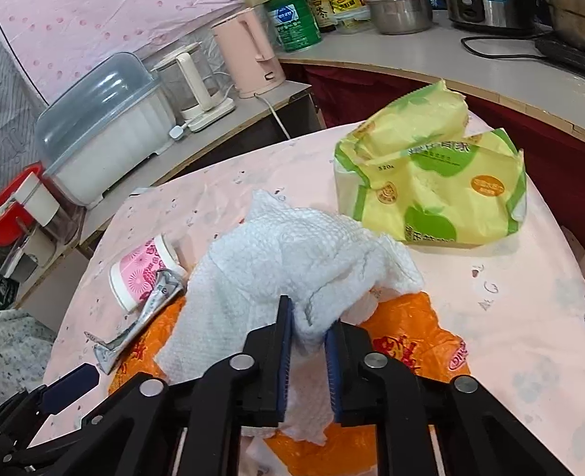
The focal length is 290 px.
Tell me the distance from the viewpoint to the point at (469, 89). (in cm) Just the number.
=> 33.1
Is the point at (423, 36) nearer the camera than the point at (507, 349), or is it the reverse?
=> point at (507, 349)
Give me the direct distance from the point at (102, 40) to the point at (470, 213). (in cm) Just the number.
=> 99.8
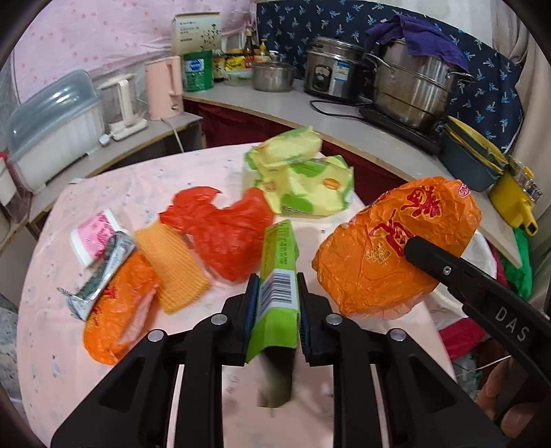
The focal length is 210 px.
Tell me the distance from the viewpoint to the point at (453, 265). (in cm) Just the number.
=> 8.6
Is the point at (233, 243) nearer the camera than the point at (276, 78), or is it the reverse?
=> point at (233, 243)
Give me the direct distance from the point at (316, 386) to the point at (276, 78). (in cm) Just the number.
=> 89.3
